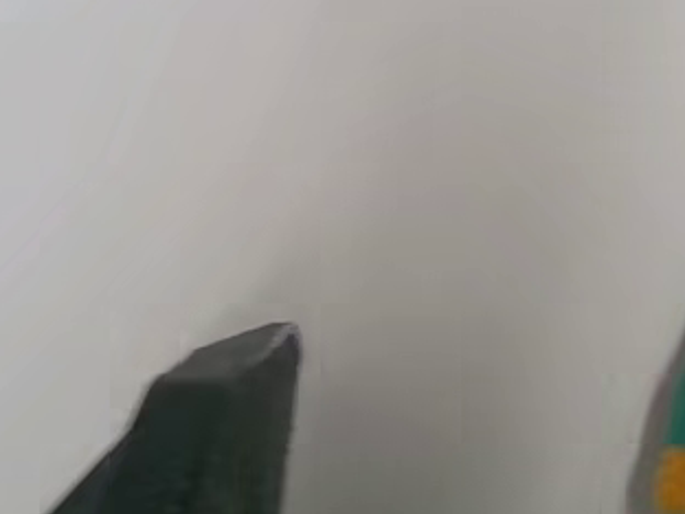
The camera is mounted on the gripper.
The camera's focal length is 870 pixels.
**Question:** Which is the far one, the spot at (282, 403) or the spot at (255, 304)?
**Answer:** The spot at (255, 304).

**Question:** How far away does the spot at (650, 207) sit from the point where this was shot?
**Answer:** 4.5in.

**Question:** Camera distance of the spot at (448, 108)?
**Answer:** 5.1in.

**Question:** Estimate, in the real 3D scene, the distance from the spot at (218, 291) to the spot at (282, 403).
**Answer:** 1.4in.

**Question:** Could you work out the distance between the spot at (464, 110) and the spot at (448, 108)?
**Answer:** 0.1in.

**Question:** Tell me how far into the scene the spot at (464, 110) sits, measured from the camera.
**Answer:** 5.0in.

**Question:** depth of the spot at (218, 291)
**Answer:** 4.8in.

